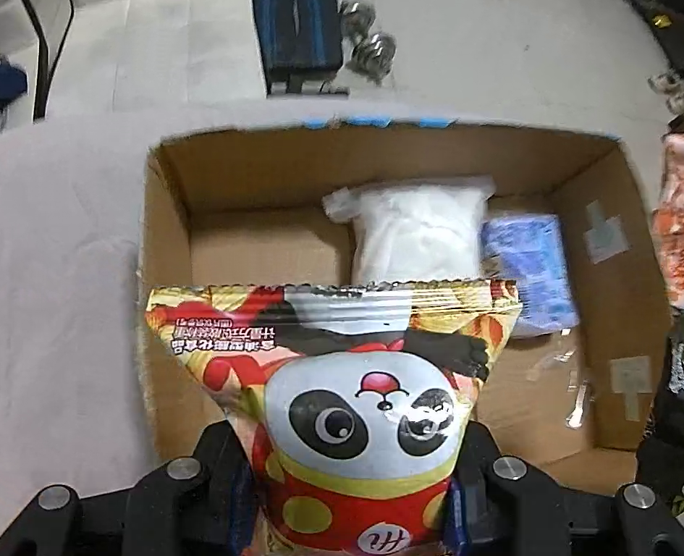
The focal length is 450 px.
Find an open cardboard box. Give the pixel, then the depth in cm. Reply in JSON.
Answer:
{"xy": [166, 239], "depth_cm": 25.6}

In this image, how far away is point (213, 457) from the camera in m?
0.082

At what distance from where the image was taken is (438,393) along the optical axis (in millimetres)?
77

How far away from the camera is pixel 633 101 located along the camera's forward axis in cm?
158.1

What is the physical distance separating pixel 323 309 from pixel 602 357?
34.9 centimetres

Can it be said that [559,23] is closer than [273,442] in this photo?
No

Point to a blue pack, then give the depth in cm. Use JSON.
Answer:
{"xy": [531, 268], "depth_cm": 32.8}

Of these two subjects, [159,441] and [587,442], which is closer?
[159,441]

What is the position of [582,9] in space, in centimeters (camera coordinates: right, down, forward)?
(122.8, -136.2, 171.7)

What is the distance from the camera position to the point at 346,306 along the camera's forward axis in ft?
0.291

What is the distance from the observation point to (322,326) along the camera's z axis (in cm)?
8.5

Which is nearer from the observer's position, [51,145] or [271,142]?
[271,142]

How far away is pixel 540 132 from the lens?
0.278m

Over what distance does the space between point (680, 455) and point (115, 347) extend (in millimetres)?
359

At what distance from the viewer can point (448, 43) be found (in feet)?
4.660

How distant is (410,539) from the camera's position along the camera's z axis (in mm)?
75

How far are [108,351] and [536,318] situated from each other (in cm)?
32.9

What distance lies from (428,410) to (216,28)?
2.946 feet

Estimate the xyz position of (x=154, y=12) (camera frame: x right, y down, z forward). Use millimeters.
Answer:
(-392, -550, 747)

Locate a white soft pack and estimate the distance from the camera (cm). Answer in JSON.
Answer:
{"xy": [415, 227], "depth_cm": 29.9}
